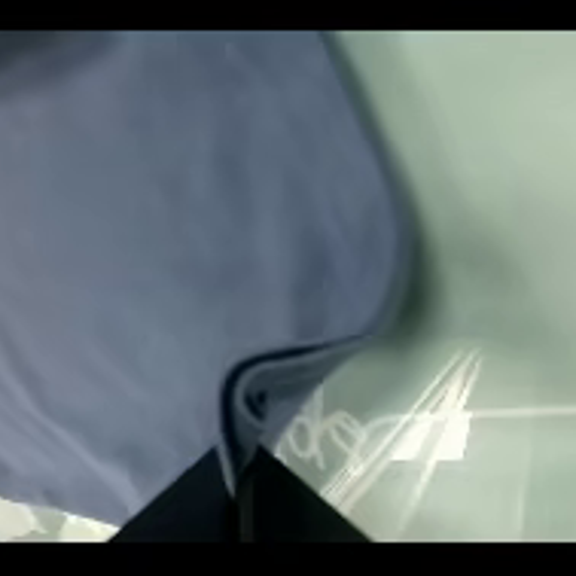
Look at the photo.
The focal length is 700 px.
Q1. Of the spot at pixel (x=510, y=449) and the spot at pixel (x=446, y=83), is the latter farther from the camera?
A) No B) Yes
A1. A) No

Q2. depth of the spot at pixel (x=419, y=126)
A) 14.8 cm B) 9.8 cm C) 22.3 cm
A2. A) 14.8 cm

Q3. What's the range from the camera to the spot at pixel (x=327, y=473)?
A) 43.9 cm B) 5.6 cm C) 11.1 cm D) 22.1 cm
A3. D) 22.1 cm

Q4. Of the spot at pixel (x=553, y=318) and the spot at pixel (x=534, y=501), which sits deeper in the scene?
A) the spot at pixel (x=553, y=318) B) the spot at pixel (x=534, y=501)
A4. B) the spot at pixel (x=534, y=501)

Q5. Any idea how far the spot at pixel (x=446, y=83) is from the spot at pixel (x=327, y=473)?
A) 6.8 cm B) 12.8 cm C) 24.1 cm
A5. B) 12.8 cm

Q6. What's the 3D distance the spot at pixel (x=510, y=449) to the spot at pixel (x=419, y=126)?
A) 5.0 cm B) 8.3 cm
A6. B) 8.3 cm

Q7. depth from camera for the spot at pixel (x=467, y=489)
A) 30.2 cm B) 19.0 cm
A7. B) 19.0 cm

